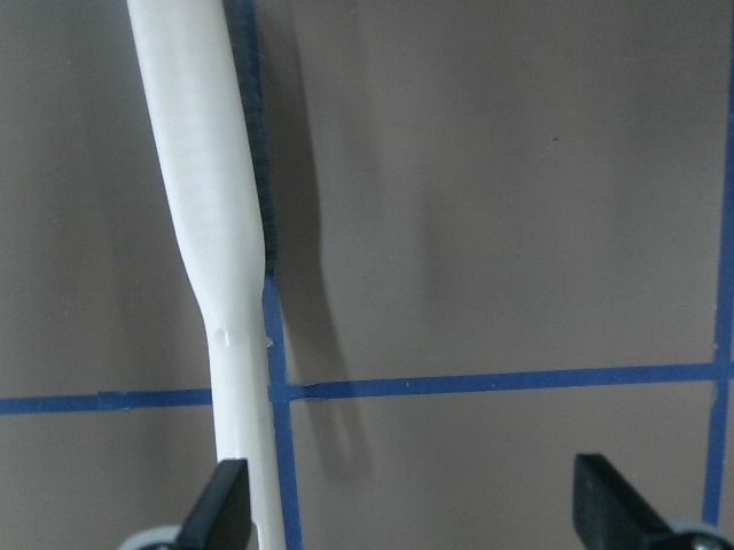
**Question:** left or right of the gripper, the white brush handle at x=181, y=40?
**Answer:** Left!

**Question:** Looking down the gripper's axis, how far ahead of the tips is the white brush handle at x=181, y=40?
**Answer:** Estimated 0.067 m.

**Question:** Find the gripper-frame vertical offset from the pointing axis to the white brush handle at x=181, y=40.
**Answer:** Move the gripper 0.148 m up.

